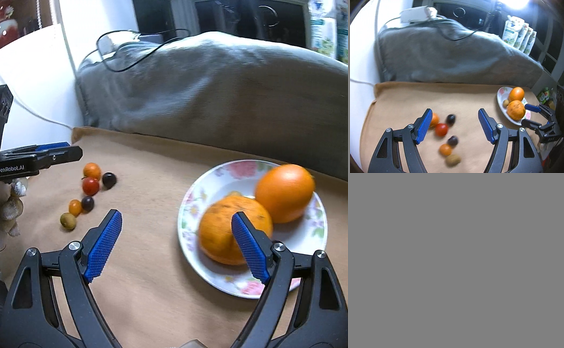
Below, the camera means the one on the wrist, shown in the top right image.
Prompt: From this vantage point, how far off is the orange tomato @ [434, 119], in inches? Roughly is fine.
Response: Roughly 7 inches.

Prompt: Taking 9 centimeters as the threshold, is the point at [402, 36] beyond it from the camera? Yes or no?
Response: Yes.

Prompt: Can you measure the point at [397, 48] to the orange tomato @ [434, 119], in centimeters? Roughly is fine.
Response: Roughly 23 centimeters.

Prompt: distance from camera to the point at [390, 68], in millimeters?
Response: Roughly 211 millimeters.

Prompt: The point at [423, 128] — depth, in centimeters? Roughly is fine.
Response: Roughly 8 centimeters.

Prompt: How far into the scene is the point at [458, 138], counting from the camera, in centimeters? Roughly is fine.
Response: Roughly 17 centimeters.

